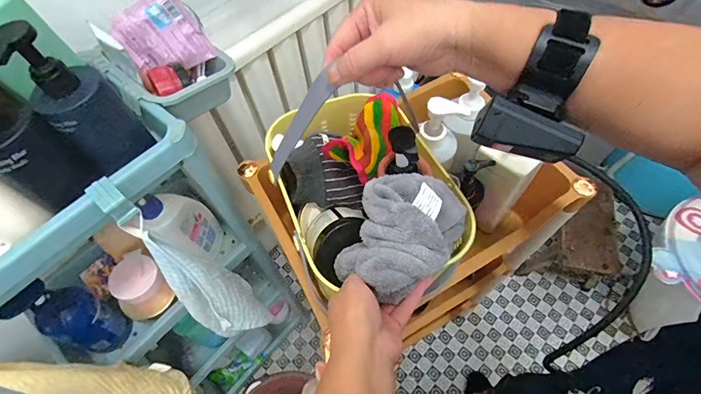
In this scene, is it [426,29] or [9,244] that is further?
[9,244]

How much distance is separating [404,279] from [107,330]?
1.788 ft

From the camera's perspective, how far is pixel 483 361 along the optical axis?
50.9cm

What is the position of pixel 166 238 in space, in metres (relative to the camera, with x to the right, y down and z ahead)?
(-0.291, 0.066, 0.573)

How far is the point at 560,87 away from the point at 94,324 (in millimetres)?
697

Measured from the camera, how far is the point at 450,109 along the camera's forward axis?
45.3cm

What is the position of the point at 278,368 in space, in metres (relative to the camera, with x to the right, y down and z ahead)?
(-0.230, 0.549, 1.160)

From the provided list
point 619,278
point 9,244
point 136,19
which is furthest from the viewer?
point 619,278

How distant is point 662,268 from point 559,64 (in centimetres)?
90.6

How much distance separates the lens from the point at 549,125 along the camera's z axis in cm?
25.5

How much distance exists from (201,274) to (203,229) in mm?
179

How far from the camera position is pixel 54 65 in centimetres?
33.7

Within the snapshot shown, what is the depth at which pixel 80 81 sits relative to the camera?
358mm

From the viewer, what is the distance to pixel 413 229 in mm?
324

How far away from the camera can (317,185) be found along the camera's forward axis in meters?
0.45

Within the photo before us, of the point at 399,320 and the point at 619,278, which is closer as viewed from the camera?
the point at 399,320

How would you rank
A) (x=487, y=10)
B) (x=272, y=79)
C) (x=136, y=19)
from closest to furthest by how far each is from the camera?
(x=487, y=10) → (x=136, y=19) → (x=272, y=79)

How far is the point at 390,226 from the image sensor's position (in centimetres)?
33.1

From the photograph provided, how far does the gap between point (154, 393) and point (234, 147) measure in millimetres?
514

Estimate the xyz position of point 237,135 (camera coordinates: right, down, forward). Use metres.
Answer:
(-0.264, -0.143, 0.848)

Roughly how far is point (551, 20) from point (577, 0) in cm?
82.1

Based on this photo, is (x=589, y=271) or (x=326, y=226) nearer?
(x=326, y=226)

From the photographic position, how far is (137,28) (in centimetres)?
44.7
